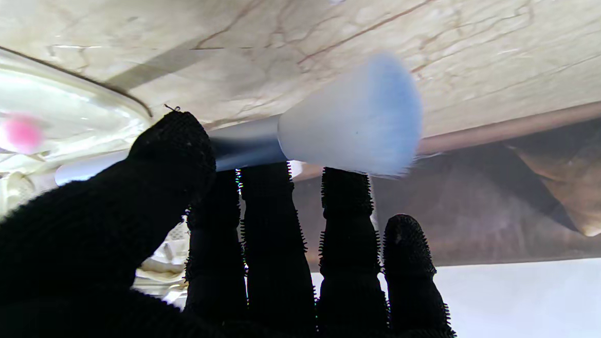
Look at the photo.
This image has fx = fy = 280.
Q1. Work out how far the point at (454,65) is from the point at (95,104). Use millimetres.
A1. 259

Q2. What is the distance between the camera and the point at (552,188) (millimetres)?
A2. 408

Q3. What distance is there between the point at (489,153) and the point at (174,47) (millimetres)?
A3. 476

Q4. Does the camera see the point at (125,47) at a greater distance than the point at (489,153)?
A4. no

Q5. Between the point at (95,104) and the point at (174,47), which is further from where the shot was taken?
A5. point at (95,104)

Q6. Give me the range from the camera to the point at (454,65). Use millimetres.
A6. 218

